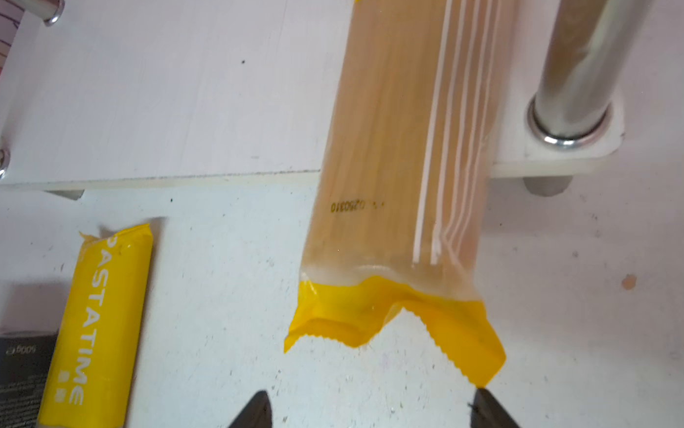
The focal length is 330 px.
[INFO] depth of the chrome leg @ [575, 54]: 9.5 centimetres
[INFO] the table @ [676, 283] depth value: 15.1 centimetres
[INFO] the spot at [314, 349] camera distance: 22.4 centimetres
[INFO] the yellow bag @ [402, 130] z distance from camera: 12.4 centimetres
